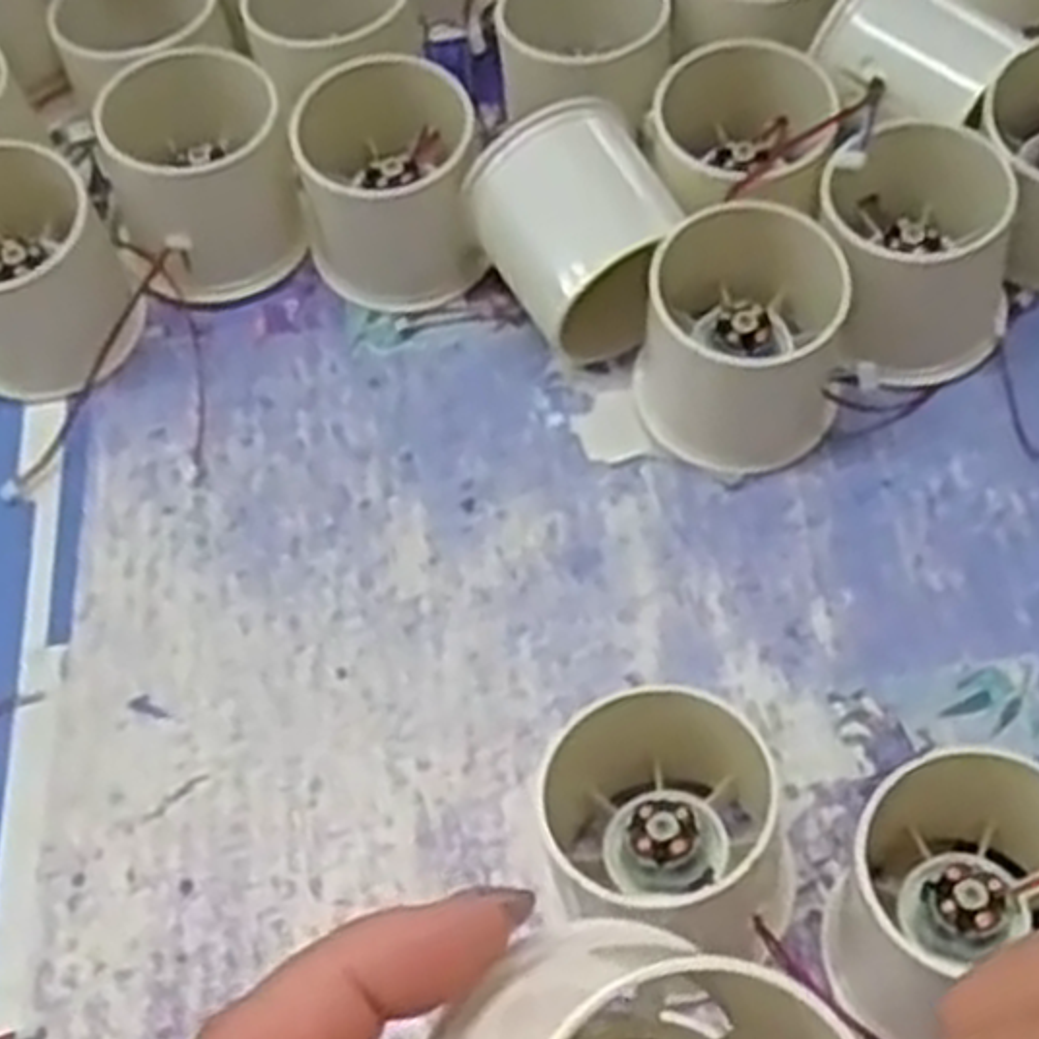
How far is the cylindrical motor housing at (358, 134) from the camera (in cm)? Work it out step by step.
Opposite edges: (387, 53), (387, 313)
Actual size ≈ 7.6 cm
Size in the image = 313 - 53 = 260 px
Focal length ≈ 1550 px
Depth = focal length · actual size / size in the image = 1550 · 7.6 / 260 = 45.3 cm
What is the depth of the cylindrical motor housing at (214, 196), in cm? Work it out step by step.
Opposite edges: (177, 47), (224, 303)
Actual size ≈ 7.6 cm
Size in the image = √((224 - 177)² + (303 - 47)²) = 260 px
Depth = focal length · actual size / size in the image = 1550 · 7.6 / 260 = 45.3 cm
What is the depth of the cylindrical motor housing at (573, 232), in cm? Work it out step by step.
Opposite edges: (502, 132), (637, 348)
Actual size ≈ 7.1 cm
Size in the image = √((637 - 502)² + (348 - 132)²) = 255 px
Depth = focal length · actual size / size in the image = 1550 · 7.1 / 255 = 43.2 cm
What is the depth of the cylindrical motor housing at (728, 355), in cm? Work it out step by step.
Opposite edges: (740, 201), (740, 477)
Actual size ≈ 7.4 cm
Size in the image = 477 - 201 = 276 px
Depth = focal length · actual size / size in the image = 1550 · 7.4 / 276 = 41.6 cm
